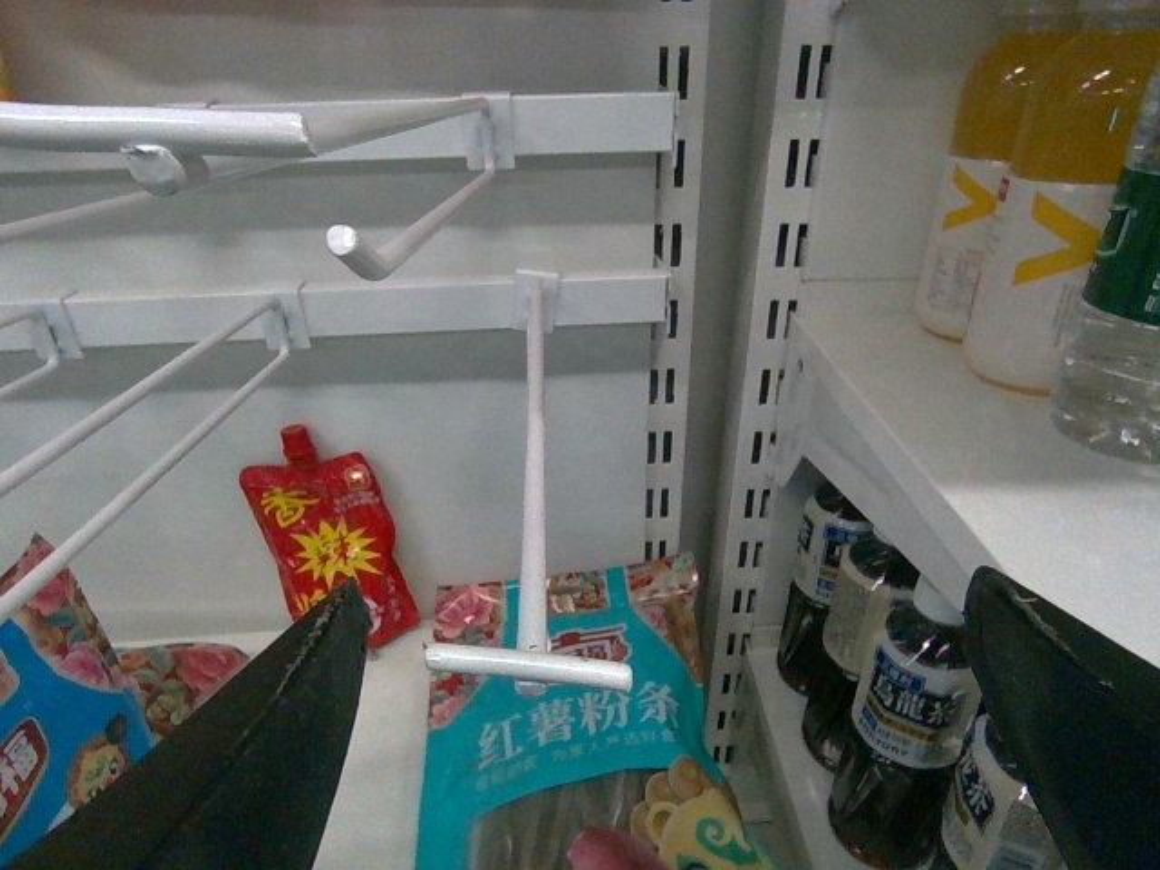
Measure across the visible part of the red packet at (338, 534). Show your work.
True size ≈ 8.4 cm
Opposite edges: (275, 559), (388, 515)
Apparent size = sqrt((388 - 275)^2 + (559 - 515)^2) = 121 px
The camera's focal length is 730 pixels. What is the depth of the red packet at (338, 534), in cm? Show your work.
Distance from the camera = focal length * true size / apparent size = 730 * 8.4 / 121 = 50.7 cm
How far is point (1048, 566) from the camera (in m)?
0.257
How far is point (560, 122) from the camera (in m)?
0.377
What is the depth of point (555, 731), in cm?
43.2
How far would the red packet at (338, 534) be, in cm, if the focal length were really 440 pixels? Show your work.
Distance from the camera = focal length * true size / apparent size = 440 * 8.4 / 121 = 30.5 cm
